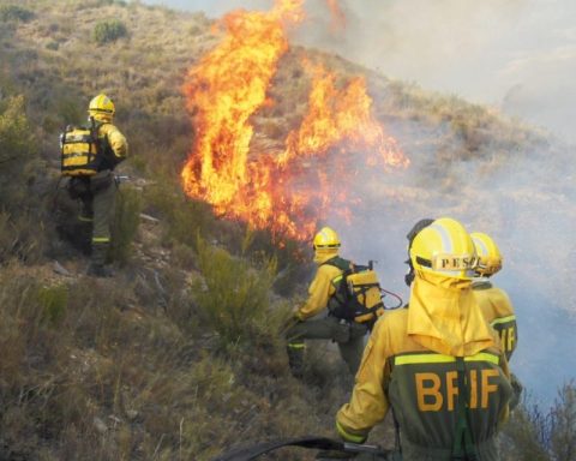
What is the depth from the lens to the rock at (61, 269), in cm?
510.2
